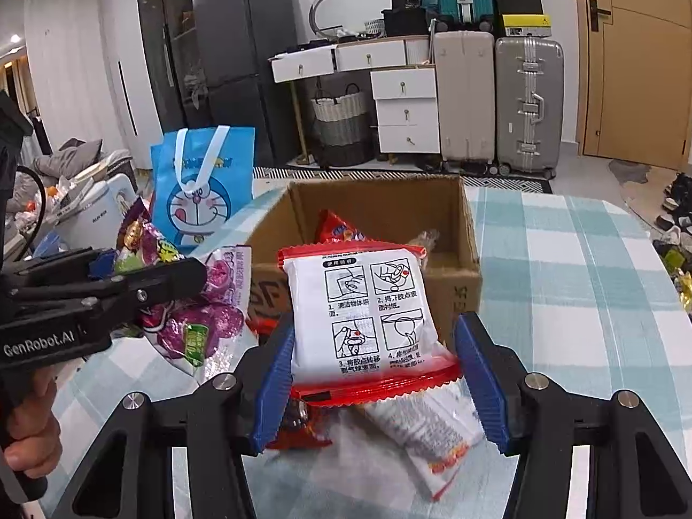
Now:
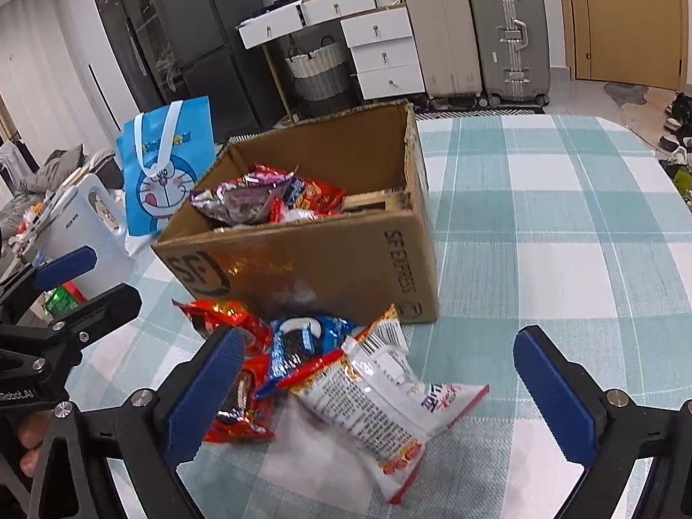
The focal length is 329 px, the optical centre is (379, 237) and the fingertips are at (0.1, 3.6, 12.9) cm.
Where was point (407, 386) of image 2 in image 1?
[463, 400]
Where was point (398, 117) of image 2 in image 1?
[454, 191]
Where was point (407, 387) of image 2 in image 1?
[463, 401]
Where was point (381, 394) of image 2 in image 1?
[443, 406]
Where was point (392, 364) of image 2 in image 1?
[453, 383]
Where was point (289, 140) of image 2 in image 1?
[352, 192]
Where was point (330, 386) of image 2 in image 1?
[398, 399]
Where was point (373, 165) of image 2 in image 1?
[430, 229]
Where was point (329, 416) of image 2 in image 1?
[393, 425]
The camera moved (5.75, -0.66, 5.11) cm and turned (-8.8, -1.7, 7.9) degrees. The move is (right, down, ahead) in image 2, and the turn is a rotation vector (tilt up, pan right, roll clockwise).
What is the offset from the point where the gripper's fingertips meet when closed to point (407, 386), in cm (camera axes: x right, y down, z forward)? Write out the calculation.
In image 1: (463, 400)
Lens distortion: too large to triangulate
Estimated depth ≈ 14.9 cm
Right of the camera ≈ 1.4 cm
Down from the camera ≈ 7.2 cm
Offset = (right, down, depth) - fingertips = (1.4, 7.2, 14.9) - (0.1, 3.6, 12.9) = (1.3, 3.6, 2.0) cm
Is that point where the fingertips would close? no
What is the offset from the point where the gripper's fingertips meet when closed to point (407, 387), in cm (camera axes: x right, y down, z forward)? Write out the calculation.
In image 1: (463, 401)
Lens distortion: too large to triangulate
Estimated depth ≈ 14.8 cm
Right of the camera ≈ 1.4 cm
Down from the camera ≈ 7.3 cm
Offset = (right, down, depth) - fingertips = (1.4, 7.3, 14.8) - (0.1, 3.6, 12.9) = (1.3, 3.7, 1.9) cm
Is that point where the fingertips would close? no
